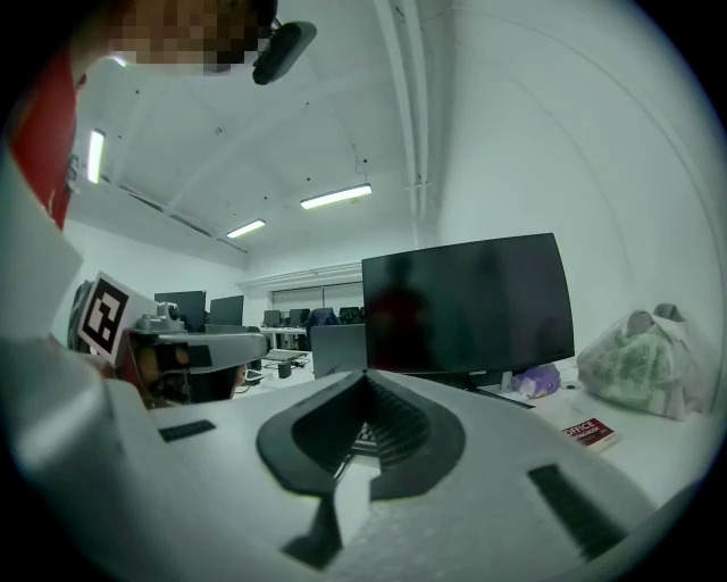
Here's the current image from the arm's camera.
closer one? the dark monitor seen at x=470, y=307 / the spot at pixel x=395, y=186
the dark monitor seen at x=470, y=307
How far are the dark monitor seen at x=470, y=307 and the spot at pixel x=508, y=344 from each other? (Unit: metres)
approx. 0.15m
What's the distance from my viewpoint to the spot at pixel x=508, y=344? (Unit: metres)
approx. 0.35m
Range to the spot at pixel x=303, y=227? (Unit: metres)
approx. 4.00m
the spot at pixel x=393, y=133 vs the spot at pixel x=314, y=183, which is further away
the spot at pixel x=314, y=183
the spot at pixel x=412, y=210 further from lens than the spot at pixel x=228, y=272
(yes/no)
no
